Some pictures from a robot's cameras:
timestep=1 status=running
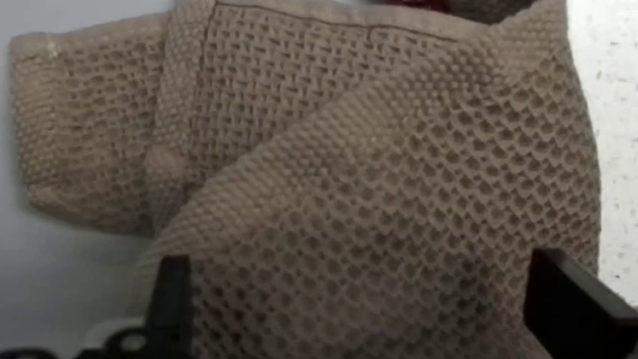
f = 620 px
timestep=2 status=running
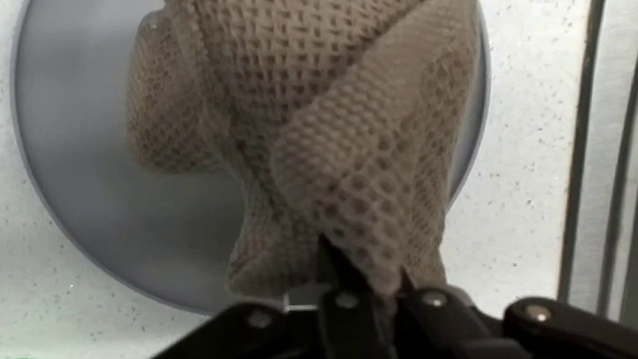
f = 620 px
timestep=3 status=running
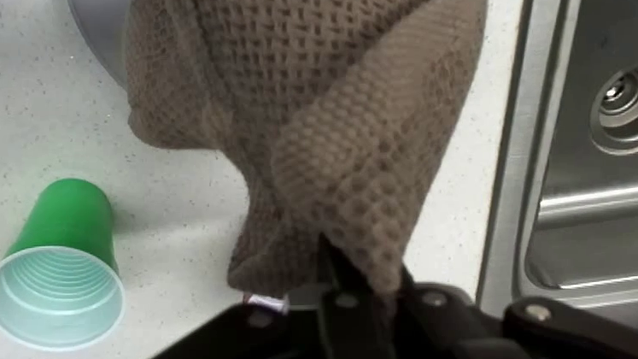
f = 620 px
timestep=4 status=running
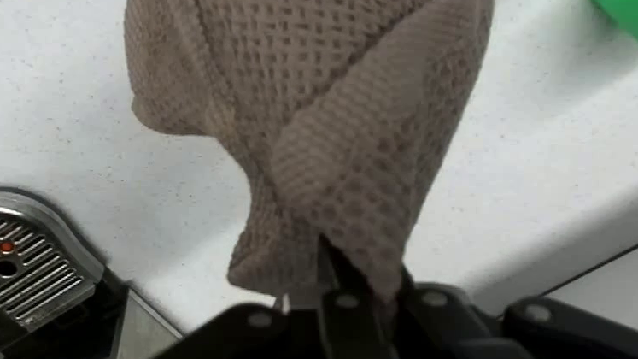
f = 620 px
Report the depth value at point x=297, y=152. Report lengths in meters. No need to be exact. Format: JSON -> {"answer_m": 0.14}
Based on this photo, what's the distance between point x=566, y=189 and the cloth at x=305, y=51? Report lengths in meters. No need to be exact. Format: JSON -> {"answer_m": 0.56}
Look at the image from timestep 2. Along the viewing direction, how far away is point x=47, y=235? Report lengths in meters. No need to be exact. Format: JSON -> {"answer_m": 0.36}
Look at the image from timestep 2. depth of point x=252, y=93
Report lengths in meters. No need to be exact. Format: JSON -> {"answer_m": 0.16}
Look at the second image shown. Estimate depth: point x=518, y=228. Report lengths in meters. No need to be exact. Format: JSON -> {"answer_m": 0.42}
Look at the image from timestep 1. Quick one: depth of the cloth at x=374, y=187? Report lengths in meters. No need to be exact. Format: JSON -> {"answer_m": 0.16}
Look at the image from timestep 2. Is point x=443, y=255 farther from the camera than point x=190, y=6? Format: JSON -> {"answer": true}
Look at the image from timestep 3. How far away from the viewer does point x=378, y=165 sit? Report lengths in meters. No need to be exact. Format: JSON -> {"answer_m": 0.14}
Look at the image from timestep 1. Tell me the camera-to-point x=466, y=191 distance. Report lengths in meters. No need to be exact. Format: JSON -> {"answer_m": 0.17}
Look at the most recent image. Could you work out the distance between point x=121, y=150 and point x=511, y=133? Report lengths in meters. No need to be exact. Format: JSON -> {"answer_m": 0.35}
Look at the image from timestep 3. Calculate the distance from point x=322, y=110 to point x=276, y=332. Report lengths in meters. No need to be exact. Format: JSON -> {"answer_m": 0.05}
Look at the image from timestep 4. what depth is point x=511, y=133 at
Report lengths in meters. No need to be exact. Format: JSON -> {"answer_m": 0.60}
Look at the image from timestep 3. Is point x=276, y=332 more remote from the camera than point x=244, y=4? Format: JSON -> {"answer": false}
